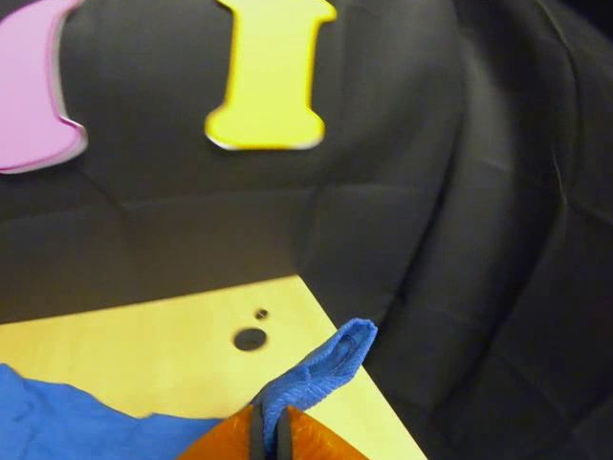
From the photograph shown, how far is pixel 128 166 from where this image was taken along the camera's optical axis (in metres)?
0.346

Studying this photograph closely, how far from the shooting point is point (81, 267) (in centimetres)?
38.6

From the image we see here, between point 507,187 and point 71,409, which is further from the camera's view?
point 507,187

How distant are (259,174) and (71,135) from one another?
0.892 ft

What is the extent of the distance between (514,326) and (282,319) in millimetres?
512

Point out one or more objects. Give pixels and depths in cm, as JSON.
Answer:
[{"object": "tabletop", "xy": [106, 350], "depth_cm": 36.2}]

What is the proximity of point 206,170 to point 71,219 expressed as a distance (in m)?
0.210

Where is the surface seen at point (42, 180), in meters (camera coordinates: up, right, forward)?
(0.096, -0.337, 0.289)

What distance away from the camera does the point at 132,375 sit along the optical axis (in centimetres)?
32.8

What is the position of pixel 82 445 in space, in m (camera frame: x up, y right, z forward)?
(-0.280, -0.261, 0.201)

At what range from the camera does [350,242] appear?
0.598 meters

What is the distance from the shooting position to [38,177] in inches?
11.19

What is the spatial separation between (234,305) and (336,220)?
0.818 feet

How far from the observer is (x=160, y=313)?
18.22 inches

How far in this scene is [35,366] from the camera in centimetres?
29.1

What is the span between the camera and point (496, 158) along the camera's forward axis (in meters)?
0.539

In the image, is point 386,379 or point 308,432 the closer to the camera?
point 308,432

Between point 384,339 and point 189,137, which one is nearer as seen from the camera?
point 189,137
